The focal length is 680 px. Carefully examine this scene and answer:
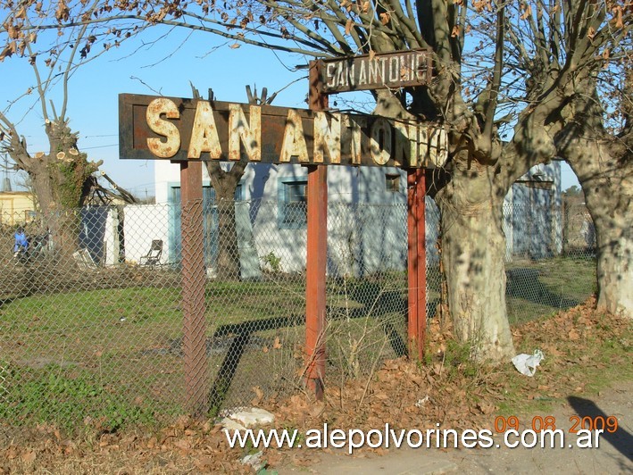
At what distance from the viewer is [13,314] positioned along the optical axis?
1018 centimetres

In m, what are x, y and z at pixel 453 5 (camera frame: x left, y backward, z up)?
(-1.43, -7.04, 2.40)

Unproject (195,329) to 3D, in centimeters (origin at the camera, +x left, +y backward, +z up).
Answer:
(97, -541, -73)

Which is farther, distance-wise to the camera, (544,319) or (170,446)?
(544,319)

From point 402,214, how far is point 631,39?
8186 mm

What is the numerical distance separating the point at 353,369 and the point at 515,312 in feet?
14.7

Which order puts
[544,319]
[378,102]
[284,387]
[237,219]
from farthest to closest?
[237,219] → [544,319] → [378,102] → [284,387]

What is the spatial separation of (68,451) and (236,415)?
1424mm

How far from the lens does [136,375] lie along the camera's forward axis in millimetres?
7096

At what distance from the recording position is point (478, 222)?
760cm

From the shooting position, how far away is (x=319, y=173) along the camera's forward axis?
642 centimetres

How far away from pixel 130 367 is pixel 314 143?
3.37 m

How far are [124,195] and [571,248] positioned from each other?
14.6 metres

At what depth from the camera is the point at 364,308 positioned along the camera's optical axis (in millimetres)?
10555

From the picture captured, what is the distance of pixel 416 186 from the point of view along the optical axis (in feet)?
25.2

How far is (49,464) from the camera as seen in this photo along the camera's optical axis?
15.1 feet

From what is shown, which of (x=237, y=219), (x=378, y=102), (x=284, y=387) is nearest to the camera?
(x=284, y=387)

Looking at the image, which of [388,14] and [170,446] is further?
[388,14]

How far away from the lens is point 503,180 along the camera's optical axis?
794 centimetres

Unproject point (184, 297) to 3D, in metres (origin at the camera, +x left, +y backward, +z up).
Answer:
(1.05, -5.40, -0.48)

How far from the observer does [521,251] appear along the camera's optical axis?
17.8 meters

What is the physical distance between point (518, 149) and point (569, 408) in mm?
3044
